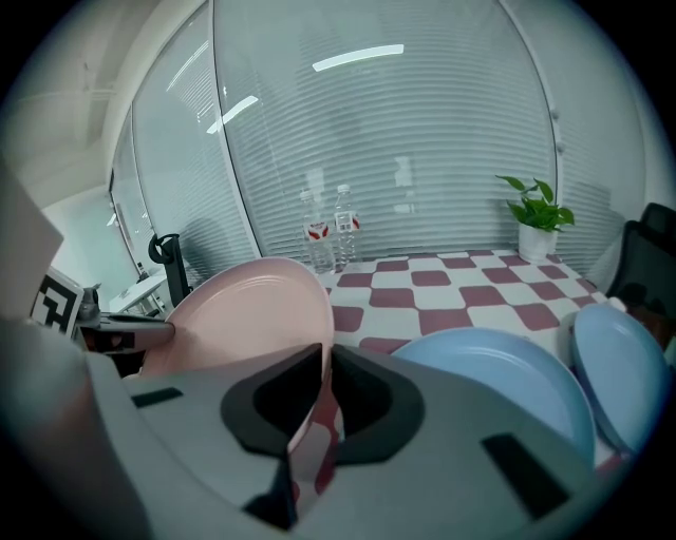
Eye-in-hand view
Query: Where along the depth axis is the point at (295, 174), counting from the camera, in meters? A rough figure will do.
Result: 0.44 meters
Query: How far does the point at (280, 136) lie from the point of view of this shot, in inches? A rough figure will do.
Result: 15 inches
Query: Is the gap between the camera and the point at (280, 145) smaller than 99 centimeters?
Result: yes
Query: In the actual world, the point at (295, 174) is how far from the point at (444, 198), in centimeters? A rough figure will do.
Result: 44 centimeters
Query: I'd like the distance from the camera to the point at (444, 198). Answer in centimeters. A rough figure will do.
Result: 36 centimeters
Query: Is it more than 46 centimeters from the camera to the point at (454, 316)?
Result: no
